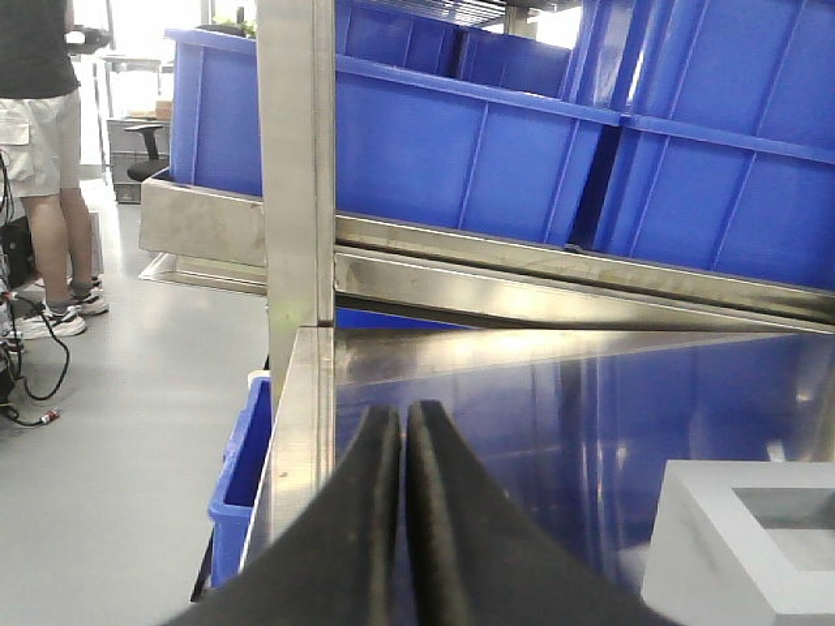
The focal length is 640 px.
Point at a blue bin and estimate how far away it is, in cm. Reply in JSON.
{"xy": [232, 498], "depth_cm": 85.0}
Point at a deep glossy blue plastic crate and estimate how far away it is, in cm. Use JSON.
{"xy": [436, 150], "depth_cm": 69.5}
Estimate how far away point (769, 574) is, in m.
0.234
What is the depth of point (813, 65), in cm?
67.9
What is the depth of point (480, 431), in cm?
46.4
